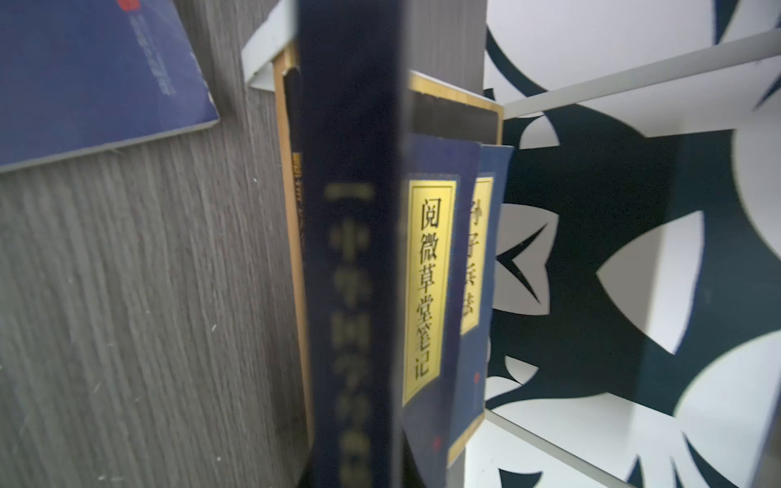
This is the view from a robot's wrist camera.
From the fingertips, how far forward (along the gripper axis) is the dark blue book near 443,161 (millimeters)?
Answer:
The dark blue book near 443,161 is 54 millimeters ahead.
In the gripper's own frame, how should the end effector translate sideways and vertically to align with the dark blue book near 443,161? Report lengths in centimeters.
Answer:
To line the gripper up with the dark blue book near 443,161 in its own frame, it should move 3.1 centimeters to the right and 6.6 centimeters up.
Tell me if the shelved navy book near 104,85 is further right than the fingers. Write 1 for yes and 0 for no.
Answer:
0
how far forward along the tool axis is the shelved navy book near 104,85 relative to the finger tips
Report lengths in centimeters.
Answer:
Still 3.9 centimeters.
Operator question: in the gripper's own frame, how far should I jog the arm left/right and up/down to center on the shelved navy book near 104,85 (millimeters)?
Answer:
The gripper should go 84 millimeters to the left and 92 millimeters up.
